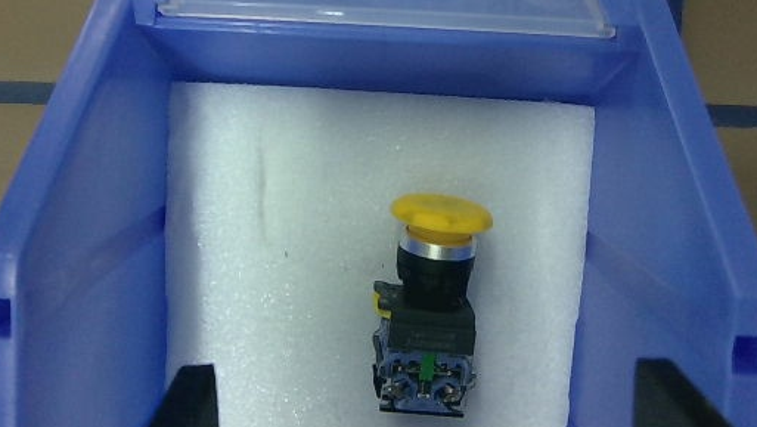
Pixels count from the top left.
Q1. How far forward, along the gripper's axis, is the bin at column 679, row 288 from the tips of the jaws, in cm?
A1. 4.0

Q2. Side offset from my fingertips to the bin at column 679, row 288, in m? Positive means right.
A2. 0.078

